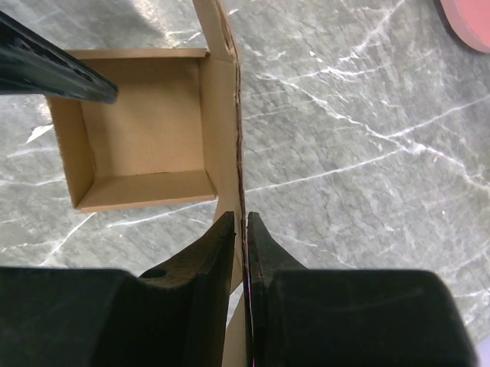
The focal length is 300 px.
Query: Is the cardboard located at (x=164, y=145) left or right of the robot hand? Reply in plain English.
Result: The cardboard located at (x=164, y=145)? left.
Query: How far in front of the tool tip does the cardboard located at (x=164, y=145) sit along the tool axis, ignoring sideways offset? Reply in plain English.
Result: About 11.8 cm along the axis.
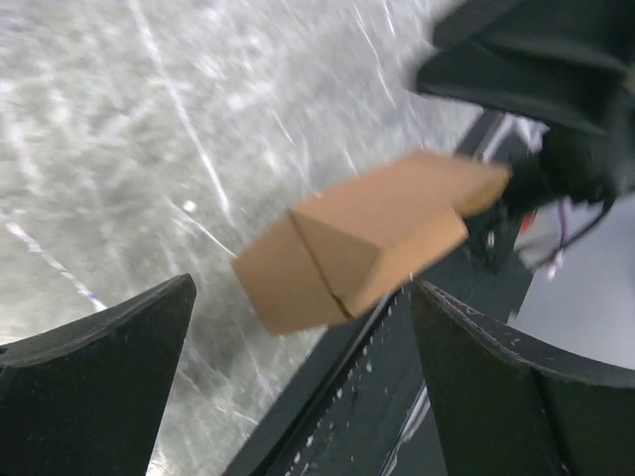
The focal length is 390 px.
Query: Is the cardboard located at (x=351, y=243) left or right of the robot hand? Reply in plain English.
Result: The cardboard? right.
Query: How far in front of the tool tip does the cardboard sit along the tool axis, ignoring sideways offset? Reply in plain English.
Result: About 2.2 cm along the axis.
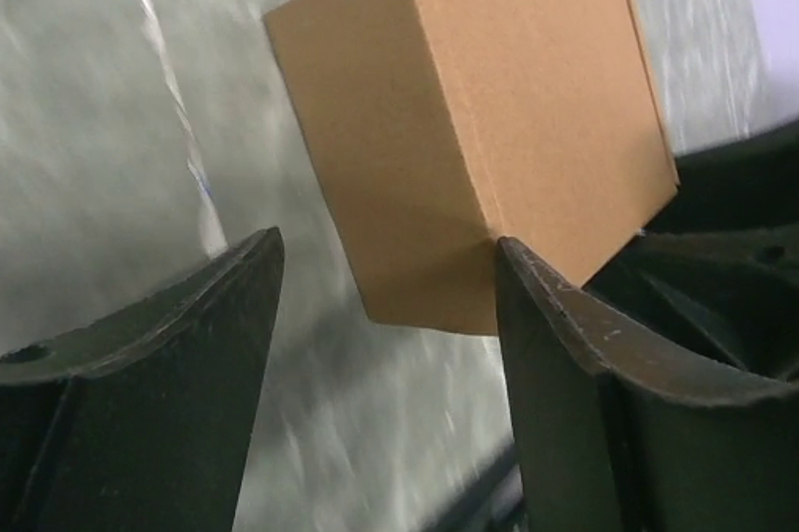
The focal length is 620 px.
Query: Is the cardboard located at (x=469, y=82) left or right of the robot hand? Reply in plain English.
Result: The cardboard? right.
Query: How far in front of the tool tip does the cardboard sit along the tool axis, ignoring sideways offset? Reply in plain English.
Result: About 3.6 cm along the axis.
